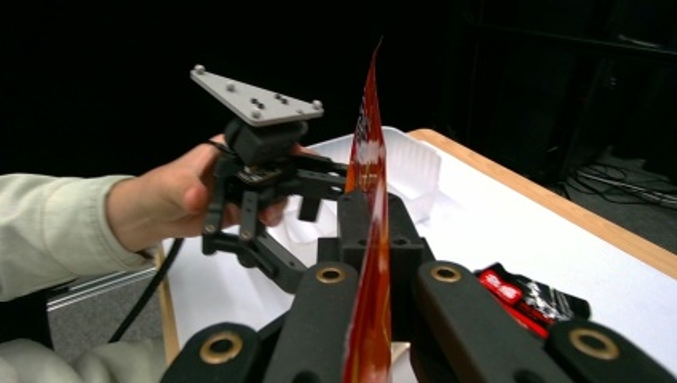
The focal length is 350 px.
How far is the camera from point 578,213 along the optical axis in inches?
20.27

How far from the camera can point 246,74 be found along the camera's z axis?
111.2cm

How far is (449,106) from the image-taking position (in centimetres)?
160.6

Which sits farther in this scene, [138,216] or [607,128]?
[607,128]

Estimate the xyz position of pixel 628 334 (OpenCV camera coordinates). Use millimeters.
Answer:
(282, 139, 335)

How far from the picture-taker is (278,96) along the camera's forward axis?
254 mm

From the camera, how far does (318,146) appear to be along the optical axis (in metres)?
0.50

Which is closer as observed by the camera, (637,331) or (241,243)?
(241,243)

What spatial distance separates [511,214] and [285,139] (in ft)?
1.25

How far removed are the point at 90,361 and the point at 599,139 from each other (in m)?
2.13

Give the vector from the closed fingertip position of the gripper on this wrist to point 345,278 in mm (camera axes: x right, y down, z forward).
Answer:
(-7, 11, -43)

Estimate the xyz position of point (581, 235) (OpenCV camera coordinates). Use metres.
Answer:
(0.320, 0.058, 0.452)

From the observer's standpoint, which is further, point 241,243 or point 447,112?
point 447,112

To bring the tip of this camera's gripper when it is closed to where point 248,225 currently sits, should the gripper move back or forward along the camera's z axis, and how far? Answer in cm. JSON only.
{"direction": "forward", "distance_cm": 10.9}

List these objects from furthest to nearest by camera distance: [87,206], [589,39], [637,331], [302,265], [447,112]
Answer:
[447,112] > [589,39] > [637,331] > [87,206] > [302,265]

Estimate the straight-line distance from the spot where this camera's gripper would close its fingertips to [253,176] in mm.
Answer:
158

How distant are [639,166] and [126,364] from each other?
7.801 ft

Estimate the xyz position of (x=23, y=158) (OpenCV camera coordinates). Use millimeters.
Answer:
(-813, -85, 890)

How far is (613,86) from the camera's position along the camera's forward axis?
4.763ft

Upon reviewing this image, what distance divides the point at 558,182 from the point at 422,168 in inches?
59.31

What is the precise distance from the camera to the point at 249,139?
23.7 cm

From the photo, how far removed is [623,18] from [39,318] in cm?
199.2

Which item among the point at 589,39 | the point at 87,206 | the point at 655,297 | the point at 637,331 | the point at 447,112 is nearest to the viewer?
the point at 87,206

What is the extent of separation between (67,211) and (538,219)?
53.8cm

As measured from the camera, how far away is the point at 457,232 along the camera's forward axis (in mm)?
469

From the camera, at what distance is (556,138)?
1.58m

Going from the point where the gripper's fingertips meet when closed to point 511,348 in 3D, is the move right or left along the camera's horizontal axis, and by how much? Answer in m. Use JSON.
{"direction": "right", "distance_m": 0.016}
